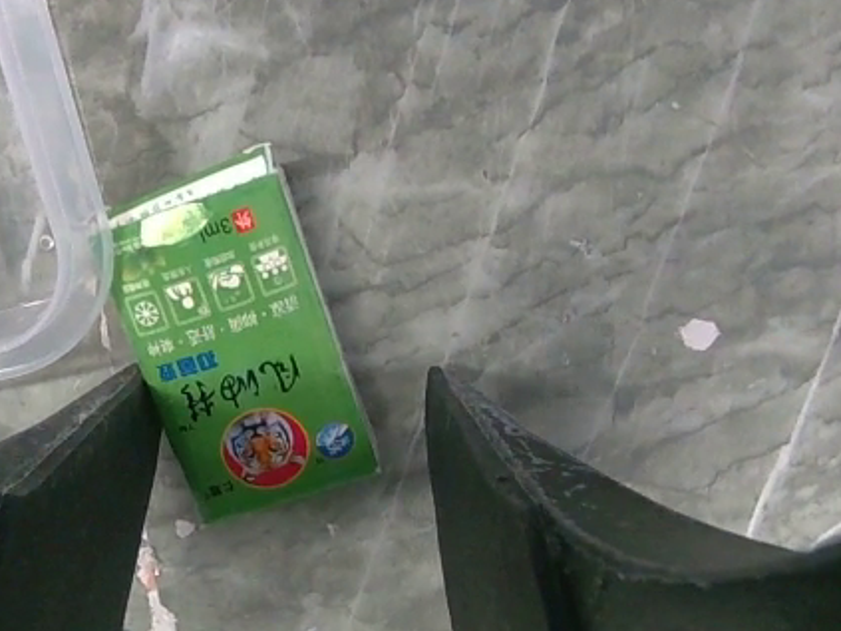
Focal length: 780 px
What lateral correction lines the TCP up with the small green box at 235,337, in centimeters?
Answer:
Left: 1.6 centimeters.
